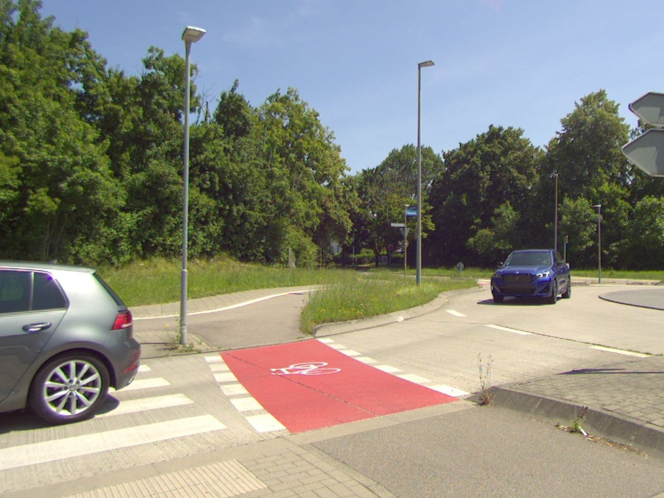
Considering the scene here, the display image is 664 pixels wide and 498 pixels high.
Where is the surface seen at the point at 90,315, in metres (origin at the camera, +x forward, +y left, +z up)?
(5.02, 2.25, -0.59)

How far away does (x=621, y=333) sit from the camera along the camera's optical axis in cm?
921

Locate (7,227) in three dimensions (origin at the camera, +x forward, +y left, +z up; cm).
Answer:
(1741, 1042, 67)

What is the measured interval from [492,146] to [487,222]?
8.93 m

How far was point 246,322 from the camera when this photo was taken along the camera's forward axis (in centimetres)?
1141

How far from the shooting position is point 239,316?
12274 mm

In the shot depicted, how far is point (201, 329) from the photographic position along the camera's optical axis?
34.2ft

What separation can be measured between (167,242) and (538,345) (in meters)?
17.9

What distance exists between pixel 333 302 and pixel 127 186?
12811 millimetres

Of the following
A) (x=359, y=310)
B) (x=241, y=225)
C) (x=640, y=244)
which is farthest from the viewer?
(x=640, y=244)

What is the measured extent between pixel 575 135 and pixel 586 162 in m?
4.17

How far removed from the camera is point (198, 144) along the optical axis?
25293 millimetres

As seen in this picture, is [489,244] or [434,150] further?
[434,150]

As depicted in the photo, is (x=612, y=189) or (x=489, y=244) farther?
(x=489, y=244)

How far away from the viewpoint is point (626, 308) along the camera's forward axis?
12.8 metres

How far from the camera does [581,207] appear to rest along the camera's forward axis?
49.5 m

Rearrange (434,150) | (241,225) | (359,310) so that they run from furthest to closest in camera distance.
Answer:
1. (434,150)
2. (241,225)
3. (359,310)

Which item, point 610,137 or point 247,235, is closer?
point 247,235

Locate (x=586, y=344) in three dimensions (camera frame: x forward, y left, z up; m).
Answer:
(8.20, -4.03, -1.45)

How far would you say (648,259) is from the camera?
49542 mm

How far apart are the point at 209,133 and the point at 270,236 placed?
6687mm

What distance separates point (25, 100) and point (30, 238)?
4275 mm

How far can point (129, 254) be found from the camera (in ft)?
68.7
